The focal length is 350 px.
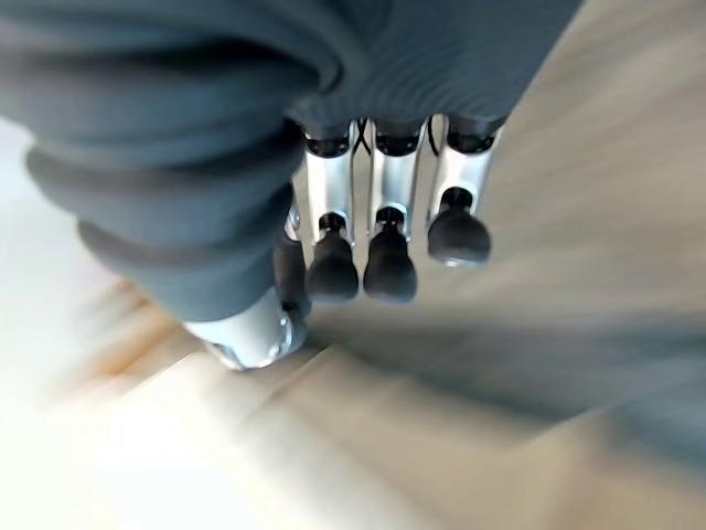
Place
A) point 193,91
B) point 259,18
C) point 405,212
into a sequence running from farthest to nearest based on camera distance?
point 405,212 → point 193,91 → point 259,18

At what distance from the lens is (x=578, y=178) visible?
48.0cm

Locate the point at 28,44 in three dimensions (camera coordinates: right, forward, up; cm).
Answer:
(-7.6, 8.4, 5.8)

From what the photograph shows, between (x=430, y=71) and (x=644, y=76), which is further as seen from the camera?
(x=644, y=76)

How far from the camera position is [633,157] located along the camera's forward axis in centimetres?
43.9

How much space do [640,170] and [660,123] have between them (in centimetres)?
5.8

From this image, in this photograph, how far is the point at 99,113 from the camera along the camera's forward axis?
0.096 meters

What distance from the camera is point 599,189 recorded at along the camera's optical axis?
0.465m

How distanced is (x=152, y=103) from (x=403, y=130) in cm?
9.6

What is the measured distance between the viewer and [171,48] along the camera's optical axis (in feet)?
0.294

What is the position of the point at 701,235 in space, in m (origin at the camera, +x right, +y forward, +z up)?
(0.424, 0.400, 0.054)

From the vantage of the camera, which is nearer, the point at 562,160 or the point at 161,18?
the point at 161,18

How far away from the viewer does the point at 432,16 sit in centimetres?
8.1

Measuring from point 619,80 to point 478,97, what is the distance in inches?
20.05

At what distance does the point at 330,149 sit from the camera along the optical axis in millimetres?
153

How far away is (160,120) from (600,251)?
1.791 ft

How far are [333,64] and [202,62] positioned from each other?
4.2 centimetres

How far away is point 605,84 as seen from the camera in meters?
0.455

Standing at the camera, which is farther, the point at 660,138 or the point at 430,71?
the point at 660,138

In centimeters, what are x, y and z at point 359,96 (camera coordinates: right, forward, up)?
(0.6, 9.3, 4.9)

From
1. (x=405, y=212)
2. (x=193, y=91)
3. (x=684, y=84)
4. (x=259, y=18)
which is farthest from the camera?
(x=684, y=84)

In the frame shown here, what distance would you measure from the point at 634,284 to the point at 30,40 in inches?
22.98

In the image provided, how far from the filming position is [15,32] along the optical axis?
81 millimetres
